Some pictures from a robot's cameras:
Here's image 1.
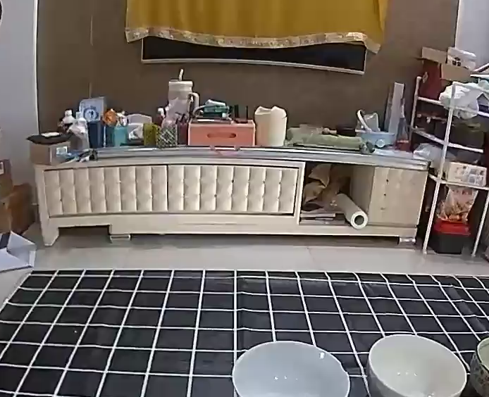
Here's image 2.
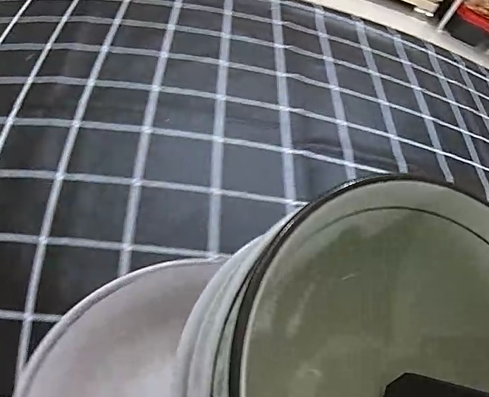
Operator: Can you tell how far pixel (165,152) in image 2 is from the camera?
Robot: 0.3m
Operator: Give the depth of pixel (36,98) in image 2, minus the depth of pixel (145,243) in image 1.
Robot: -1.5m
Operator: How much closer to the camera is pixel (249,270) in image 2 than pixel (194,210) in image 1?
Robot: 1.7m
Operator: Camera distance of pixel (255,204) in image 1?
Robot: 1.8m
